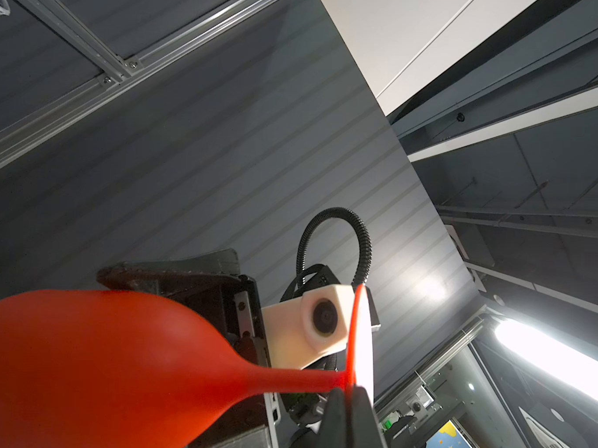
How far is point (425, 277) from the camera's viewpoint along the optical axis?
0.82 meters

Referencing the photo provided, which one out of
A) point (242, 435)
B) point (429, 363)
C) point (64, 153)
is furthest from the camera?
point (429, 363)

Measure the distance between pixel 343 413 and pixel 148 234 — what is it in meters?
0.77

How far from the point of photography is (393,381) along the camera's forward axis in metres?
0.83

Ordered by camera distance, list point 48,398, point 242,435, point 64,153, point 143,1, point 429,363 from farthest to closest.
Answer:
1. point 429,363
2. point 64,153
3. point 143,1
4. point 242,435
5. point 48,398

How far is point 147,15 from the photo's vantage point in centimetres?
63.1

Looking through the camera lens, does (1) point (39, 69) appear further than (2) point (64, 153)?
No

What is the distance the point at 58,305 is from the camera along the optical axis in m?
0.13

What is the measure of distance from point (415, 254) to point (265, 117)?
532 millimetres

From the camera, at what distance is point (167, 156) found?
750mm

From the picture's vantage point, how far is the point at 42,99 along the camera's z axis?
26.95 inches

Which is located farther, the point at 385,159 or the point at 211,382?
the point at 385,159

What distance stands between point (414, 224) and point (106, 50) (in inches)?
30.24

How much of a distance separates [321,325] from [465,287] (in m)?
0.82

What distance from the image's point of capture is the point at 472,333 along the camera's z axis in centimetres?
81.8

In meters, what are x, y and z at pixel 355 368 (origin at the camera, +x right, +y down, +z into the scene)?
(0.020, 0.047, 0.099)

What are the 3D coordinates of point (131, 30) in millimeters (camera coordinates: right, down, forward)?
(-312, -347, 643)

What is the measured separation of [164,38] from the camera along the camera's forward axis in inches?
28.14

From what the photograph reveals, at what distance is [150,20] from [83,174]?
33.9 centimetres

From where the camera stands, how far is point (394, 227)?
799mm

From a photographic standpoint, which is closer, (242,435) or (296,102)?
(242,435)

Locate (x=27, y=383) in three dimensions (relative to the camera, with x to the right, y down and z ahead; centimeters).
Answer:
(-8.9, 5.0, 11.3)

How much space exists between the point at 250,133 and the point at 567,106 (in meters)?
1.68
